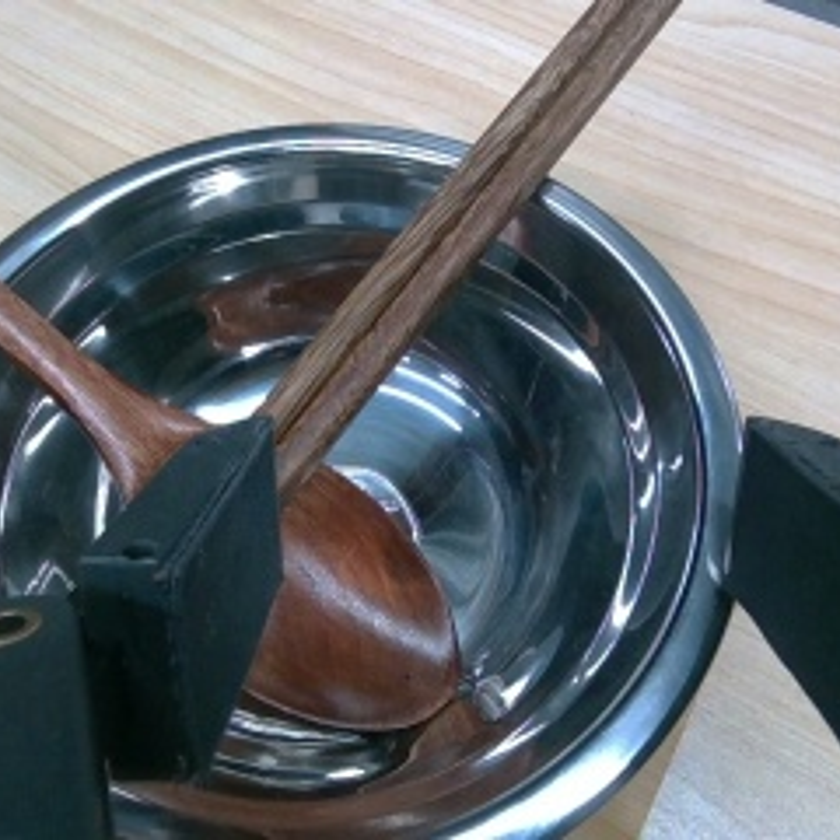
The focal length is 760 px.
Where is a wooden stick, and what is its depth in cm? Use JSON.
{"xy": [337, 372], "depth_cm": 9.7}
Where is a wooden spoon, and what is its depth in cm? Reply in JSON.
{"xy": [358, 656], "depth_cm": 12.9}
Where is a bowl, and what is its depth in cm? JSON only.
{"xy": [540, 446], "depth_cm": 15.2}
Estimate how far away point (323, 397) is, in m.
0.10
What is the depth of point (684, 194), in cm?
21.6
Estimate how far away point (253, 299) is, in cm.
15.9
